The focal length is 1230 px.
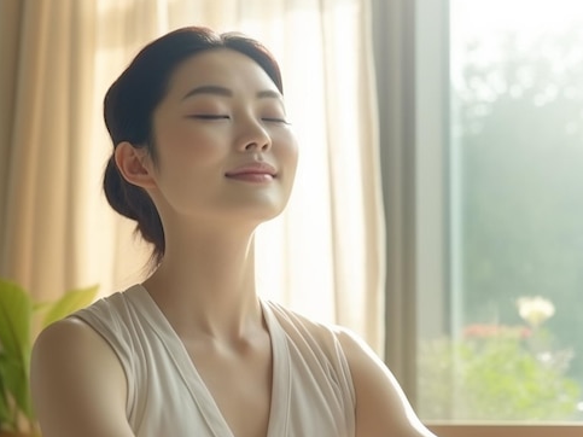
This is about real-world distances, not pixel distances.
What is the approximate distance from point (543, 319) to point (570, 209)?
0.21 metres

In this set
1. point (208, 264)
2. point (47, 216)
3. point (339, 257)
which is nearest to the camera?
point (208, 264)

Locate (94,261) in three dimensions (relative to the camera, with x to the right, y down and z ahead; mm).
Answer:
(-431, 94, 2687)

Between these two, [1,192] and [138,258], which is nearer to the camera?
[138,258]

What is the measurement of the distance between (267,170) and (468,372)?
3.58 ft

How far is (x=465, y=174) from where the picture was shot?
242 cm

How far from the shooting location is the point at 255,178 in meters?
1.37

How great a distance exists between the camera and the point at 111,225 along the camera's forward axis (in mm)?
2636

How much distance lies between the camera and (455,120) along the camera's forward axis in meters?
2.43

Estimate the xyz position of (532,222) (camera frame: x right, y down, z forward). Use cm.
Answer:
(45, 1, 229)

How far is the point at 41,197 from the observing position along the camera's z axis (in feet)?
9.07

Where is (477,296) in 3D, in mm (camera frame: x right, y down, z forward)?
(359, 151, 2379)

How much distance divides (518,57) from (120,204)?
3.41ft

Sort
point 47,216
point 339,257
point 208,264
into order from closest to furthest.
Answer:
point 208,264 < point 339,257 < point 47,216

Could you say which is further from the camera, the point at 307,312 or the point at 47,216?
the point at 47,216

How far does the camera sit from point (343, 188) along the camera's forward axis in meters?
2.23

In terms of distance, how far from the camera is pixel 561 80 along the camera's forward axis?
226 cm

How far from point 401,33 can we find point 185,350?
4.00 feet

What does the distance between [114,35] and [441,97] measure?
744 millimetres

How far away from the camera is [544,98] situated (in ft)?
7.50

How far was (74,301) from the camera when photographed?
2.44 meters

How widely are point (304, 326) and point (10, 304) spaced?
3.70 feet

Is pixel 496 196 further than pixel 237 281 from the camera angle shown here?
Yes
